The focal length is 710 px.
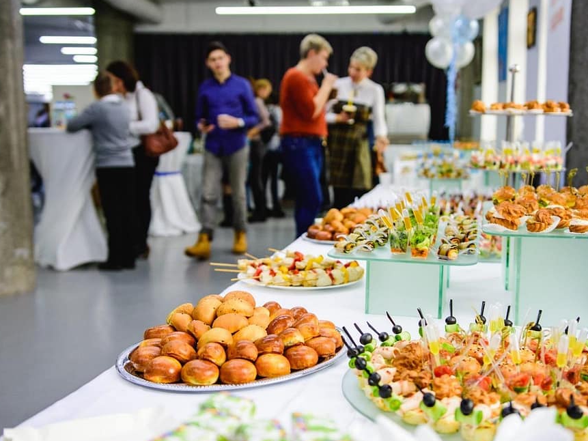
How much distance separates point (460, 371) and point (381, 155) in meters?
3.96

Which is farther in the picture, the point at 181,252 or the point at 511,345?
the point at 181,252

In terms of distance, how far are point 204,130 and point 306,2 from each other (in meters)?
7.15

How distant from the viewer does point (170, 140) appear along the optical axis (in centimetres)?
521

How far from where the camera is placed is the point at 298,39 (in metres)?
12.0

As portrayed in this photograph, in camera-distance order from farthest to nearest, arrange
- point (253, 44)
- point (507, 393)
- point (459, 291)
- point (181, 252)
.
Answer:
point (253, 44) > point (181, 252) > point (459, 291) > point (507, 393)

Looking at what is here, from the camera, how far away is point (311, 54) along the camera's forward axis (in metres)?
3.81

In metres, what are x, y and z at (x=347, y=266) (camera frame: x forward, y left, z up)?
(1.95, -0.15, -0.13)

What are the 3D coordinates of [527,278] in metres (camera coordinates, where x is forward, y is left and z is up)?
(1.62, -0.54, -0.13)

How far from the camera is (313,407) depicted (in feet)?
3.59

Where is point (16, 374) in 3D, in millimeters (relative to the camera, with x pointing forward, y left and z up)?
(2851, 1112, -618)

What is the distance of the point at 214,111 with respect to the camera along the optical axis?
4884mm

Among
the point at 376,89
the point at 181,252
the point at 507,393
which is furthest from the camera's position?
the point at 181,252

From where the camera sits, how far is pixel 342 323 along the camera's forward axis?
1.58 m

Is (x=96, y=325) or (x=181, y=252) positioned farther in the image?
(x=181, y=252)

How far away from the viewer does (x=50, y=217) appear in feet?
16.3

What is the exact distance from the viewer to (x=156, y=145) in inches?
203

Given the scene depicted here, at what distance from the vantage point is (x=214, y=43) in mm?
4860

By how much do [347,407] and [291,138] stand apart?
2887 mm

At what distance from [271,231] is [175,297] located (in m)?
2.66

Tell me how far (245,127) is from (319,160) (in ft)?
3.33

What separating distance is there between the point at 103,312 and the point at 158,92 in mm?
8955

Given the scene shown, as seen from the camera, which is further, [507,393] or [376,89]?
[376,89]
